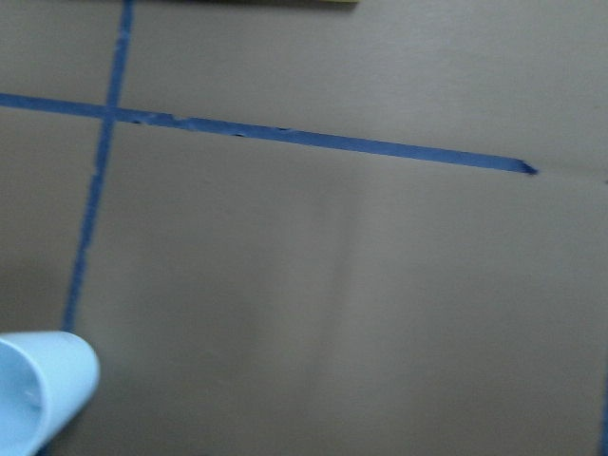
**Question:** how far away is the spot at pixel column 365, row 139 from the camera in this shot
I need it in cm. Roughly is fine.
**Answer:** 33 cm

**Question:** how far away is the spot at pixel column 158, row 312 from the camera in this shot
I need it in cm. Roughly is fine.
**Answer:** 31 cm

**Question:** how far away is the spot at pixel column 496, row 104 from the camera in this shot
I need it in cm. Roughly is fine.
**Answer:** 33 cm

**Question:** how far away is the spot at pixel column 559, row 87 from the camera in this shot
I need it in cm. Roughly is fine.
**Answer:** 33 cm

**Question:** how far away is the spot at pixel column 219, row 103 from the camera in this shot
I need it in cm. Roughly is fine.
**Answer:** 33 cm

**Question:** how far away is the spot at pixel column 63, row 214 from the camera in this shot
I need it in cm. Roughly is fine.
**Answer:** 32 cm

